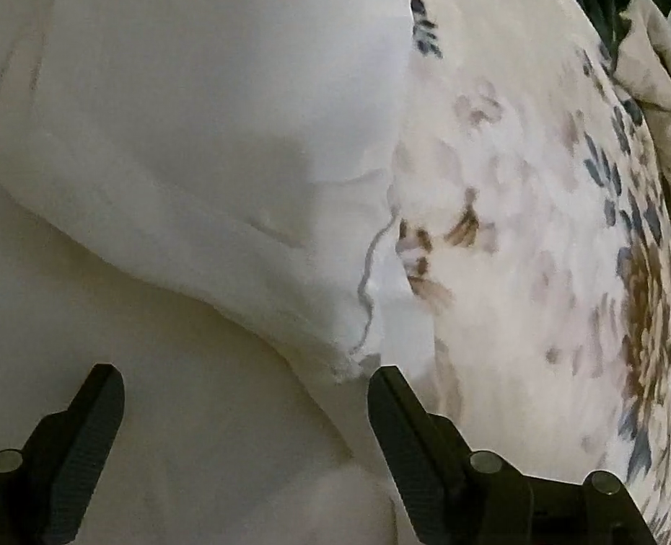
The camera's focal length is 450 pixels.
Looking at this photo, what's the depth of point (568, 269)?
a) 10.1 inches b) 14.7 inches
Answer:
a
What is the distance between the camera and point (362, 431)?
a) 3.9 inches b) 8.9 inches c) 5.9 inches d) 13.5 inches
Answer:
c
Compute the depth difference, point (594, 124) minus point (42, 280).
a) 4.4 inches b) 8.3 inches
Answer:
b
Depth reading at point (204, 401)?
a) 47.2 inches b) 10.9 inches c) 5.2 inches d) 22.7 inches
Answer:
c
Distance of point (41, 170) from the lens?
a) 2.2 inches b) 16.0 inches c) 4.2 inches d) 8.2 inches
Answer:
c
